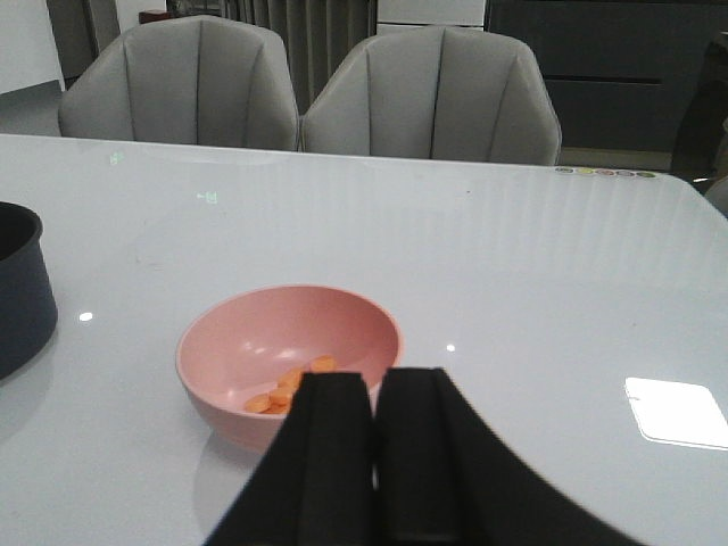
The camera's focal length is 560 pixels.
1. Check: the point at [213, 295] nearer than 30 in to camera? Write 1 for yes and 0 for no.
1
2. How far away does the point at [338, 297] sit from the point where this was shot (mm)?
399 mm
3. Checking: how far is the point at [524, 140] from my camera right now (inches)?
39.9 in
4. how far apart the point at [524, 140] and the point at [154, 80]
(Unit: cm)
75.2 cm
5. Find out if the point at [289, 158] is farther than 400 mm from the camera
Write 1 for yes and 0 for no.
1
